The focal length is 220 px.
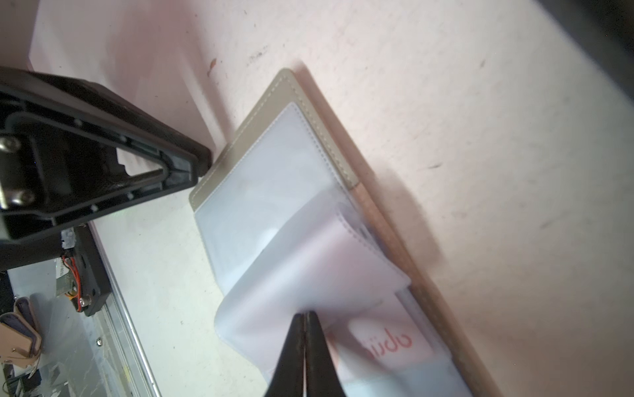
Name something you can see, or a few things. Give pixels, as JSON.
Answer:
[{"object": "curled-up clear sleeve", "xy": [309, 268]}]

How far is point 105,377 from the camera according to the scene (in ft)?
0.876

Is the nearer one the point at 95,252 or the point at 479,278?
the point at 479,278

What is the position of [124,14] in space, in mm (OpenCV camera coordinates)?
(-139, -131, 169)

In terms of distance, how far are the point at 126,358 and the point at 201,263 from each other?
188 millimetres

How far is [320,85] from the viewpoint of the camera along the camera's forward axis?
93mm

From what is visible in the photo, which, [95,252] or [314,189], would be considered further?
[95,252]

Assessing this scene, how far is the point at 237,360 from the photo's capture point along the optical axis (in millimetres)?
144

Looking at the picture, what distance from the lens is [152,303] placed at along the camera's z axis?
0.195 meters

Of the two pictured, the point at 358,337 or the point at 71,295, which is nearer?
the point at 358,337

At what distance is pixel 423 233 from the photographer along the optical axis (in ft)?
0.267

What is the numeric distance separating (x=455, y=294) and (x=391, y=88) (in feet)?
0.239

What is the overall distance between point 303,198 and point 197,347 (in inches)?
5.73

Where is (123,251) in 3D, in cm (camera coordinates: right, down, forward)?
(-17.7, 5.0, 21.5)

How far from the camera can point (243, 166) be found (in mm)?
120

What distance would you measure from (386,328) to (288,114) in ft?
0.303

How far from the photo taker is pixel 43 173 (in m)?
0.103

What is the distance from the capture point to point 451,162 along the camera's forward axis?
0.074 metres
